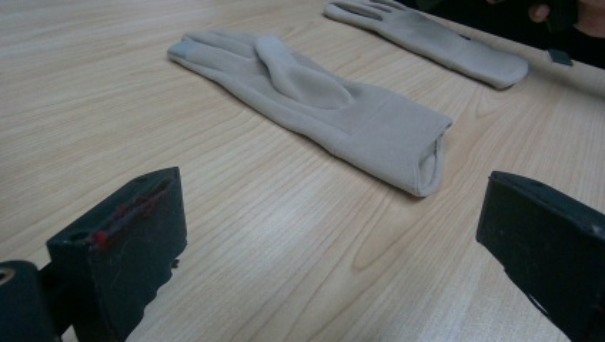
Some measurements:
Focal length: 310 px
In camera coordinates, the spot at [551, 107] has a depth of 0.28 m.
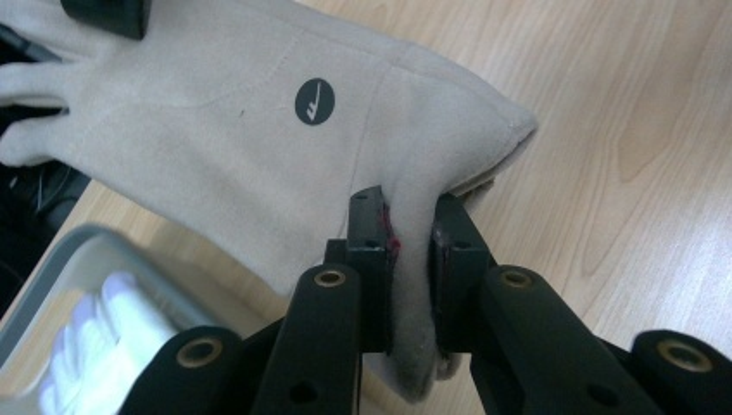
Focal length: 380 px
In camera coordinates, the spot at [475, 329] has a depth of 0.07 m.
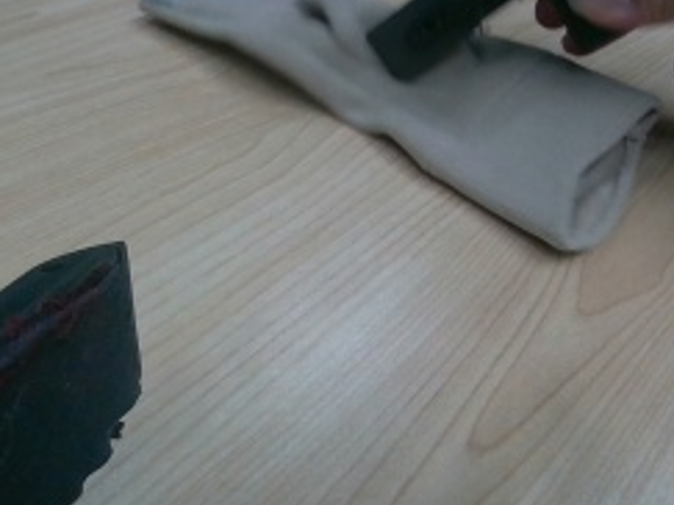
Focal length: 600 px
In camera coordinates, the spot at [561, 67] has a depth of 0.23 m.
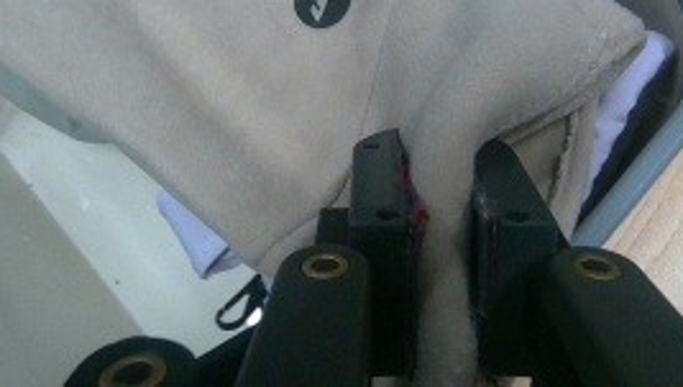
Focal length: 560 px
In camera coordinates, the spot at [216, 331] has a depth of 0.22 m.
